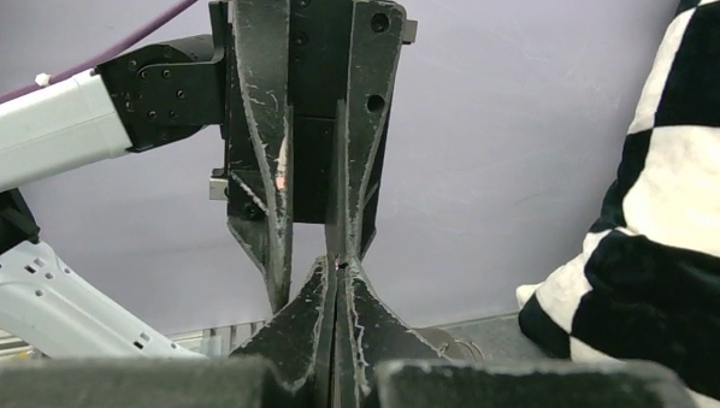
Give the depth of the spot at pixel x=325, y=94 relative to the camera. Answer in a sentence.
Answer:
Its depth is about 219 mm.
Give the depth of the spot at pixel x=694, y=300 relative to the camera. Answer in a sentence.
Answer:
Its depth is about 501 mm.
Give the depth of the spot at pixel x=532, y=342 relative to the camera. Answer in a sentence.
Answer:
Its depth is about 702 mm.
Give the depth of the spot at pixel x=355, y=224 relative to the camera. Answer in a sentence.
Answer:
Its depth is about 179 mm.
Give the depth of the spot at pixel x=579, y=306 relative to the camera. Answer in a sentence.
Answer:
Its depth is about 585 mm.
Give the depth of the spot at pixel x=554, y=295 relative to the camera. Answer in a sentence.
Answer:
Its depth is about 630 mm.
